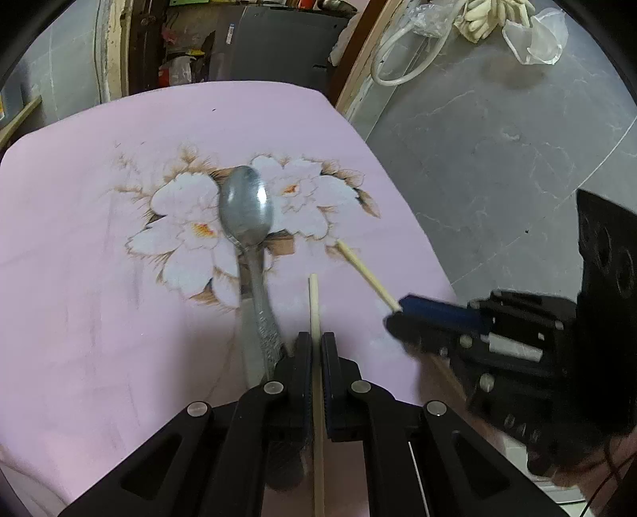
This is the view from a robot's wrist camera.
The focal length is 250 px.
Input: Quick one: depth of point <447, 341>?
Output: about 11.2 cm
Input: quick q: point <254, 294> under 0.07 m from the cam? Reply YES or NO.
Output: NO
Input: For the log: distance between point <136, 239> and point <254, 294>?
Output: about 8.7 cm
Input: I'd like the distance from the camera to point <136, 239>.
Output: about 12.4 cm
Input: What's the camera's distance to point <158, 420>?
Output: about 8.6 cm
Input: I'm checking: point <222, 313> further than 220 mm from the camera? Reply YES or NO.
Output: NO
